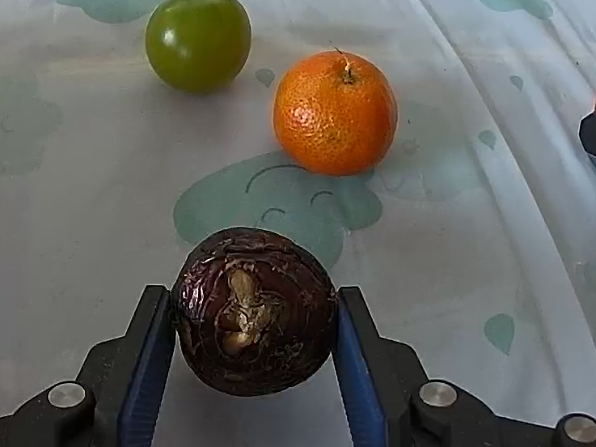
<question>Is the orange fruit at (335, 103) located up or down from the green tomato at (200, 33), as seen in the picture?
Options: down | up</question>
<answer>down</answer>
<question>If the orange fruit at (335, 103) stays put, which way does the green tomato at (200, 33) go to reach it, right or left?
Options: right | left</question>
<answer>right</answer>
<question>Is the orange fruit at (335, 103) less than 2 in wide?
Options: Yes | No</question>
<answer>Yes</answer>
